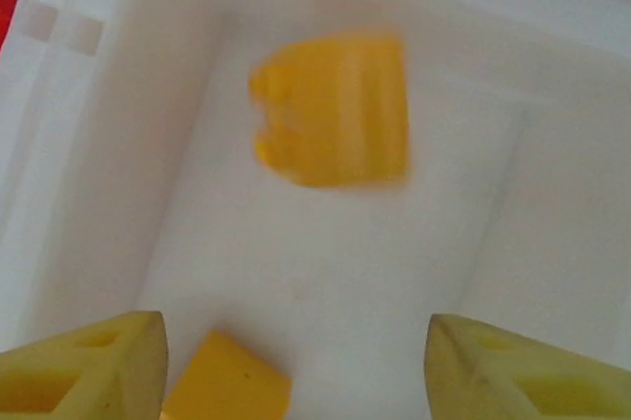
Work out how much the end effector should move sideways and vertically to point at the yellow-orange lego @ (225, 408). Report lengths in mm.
left by 20, down by 64

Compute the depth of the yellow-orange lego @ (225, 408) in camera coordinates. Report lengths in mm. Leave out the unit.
154

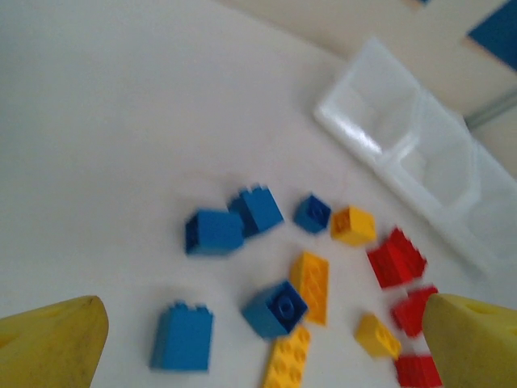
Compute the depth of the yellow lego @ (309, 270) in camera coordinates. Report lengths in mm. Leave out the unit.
300

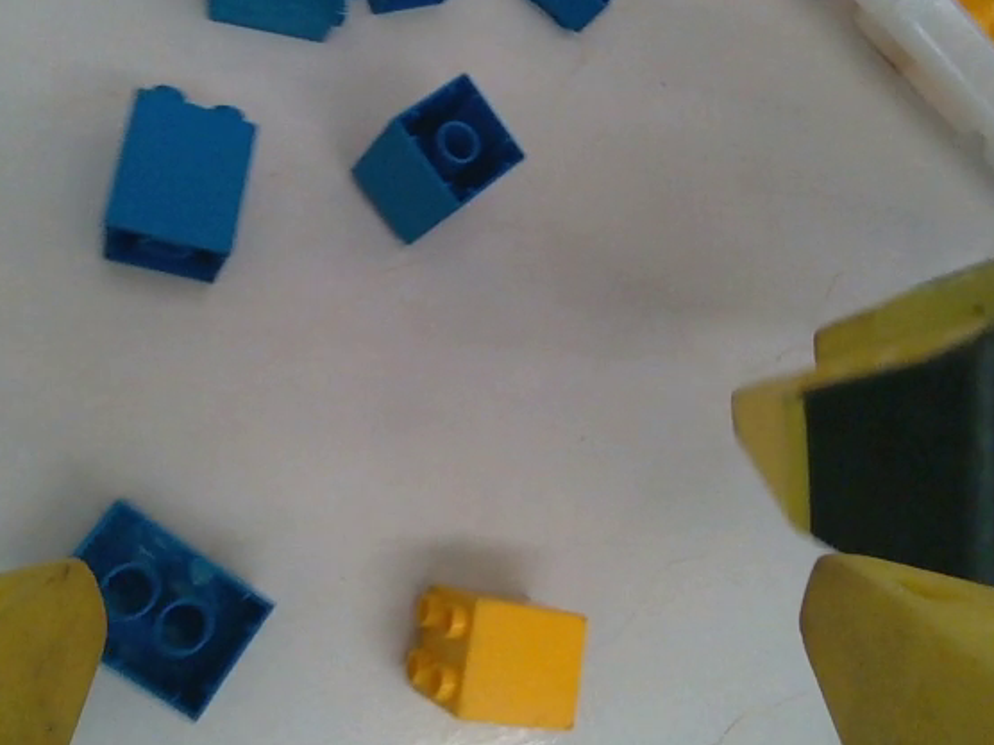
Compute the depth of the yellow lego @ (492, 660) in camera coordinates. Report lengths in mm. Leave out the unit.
193

